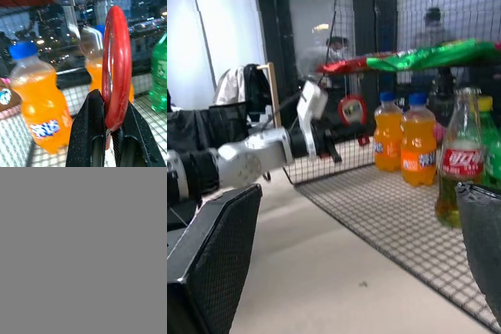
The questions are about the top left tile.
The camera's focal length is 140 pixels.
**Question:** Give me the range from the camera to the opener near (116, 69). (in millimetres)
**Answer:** I'd say 53 millimetres.

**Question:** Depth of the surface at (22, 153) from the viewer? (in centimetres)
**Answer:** About 21 centimetres.

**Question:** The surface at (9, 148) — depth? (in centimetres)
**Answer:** Approximately 22 centimetres.

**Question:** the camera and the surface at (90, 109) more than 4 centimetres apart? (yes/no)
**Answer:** Yes

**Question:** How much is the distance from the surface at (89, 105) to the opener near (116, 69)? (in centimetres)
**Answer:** Looks like 3 centimetres.

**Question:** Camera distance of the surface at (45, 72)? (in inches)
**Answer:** About 7 inches.

